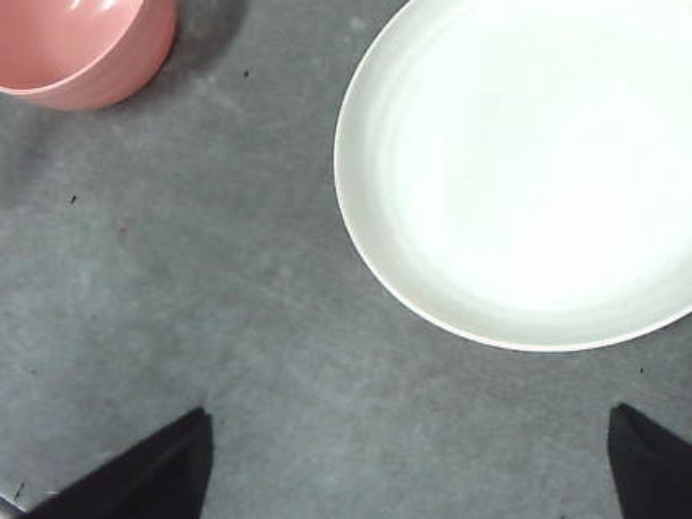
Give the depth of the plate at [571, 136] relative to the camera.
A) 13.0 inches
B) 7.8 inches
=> A
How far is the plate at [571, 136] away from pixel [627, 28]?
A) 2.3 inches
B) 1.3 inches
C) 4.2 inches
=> A
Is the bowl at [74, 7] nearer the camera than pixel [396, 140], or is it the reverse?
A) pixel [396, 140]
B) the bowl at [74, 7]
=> A
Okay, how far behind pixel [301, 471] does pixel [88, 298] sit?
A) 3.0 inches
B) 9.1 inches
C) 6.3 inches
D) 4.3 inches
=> A
